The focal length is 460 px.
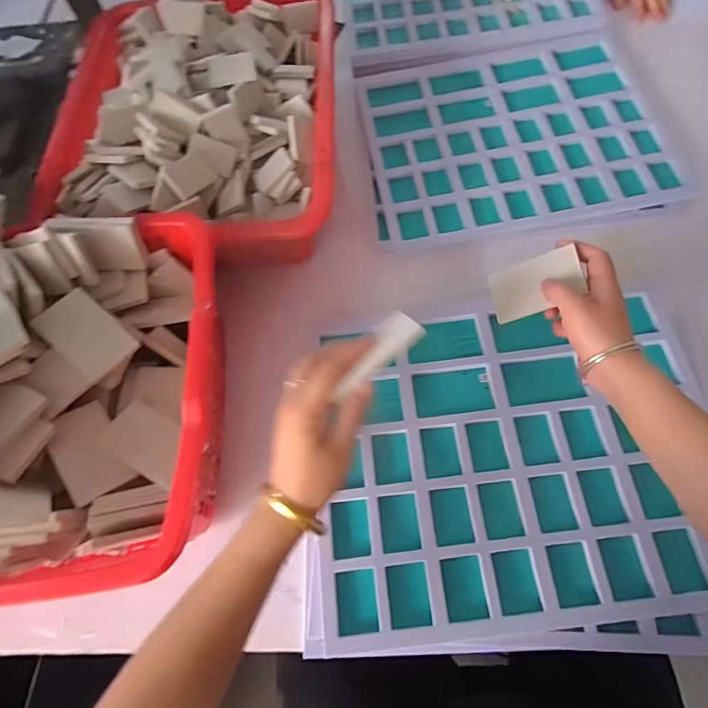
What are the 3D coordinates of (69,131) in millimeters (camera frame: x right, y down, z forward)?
(-368, -289, 603)

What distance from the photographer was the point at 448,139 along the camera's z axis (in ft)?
2.22

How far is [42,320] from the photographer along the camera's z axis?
456 millimetres

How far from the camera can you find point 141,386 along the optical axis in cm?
48.4

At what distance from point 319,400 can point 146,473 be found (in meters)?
0.21

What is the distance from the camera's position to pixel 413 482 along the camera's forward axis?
1.581 ft

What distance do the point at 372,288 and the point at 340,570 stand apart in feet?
1.14

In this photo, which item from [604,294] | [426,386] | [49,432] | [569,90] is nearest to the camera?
[604,294]

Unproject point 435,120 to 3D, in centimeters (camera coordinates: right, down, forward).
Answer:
(12.6, -36.2, 69.1)

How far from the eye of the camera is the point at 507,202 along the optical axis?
0.62 metres

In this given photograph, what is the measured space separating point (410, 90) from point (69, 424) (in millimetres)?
663

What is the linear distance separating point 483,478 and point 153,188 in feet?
1.60

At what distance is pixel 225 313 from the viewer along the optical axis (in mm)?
617

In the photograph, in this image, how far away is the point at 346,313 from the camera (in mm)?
623

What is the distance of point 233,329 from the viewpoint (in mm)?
609

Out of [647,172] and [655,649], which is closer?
[655,649]

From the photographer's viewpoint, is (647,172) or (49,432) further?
(647,172)

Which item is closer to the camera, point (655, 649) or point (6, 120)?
point (655, 649)

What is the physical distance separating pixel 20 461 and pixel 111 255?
0.691ft

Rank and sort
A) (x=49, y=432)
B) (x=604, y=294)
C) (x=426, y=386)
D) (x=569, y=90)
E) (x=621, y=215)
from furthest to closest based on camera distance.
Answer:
(x=569, y=90)
(x=621, y=215)
(x=426, y=386)
(x=49, y=432)
(x=604, y=294)

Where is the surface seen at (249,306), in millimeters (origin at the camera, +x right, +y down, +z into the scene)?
(-140, -65, 627)

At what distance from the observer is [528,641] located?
1.369 feet

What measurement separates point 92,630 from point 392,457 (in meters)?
0.37
